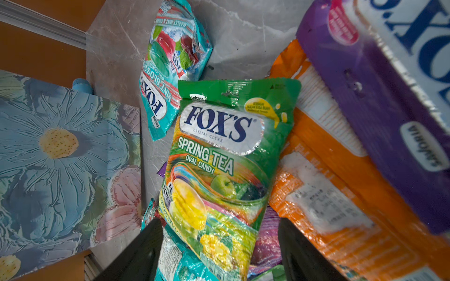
Query: From the purple packet at pixel (375, 46) to the orange packet at pixel (333, 194): what is the 3D move in camera-relative left/right, up/down and forward/back? (Unit: centimetres)
Result: 1.3 cm to the left, 8.0 cm down, 1.4 cm forward
Query: In the wrist camera's frame, what's the left/right, up/down and forward/back translation from the orange packet at pixel (333, 194) to the teal packet at pixel (180, 47)? (Unit: centimetres)
Result: 11.7 cm to the left, 13.3 cm up, 8.9 cm forward
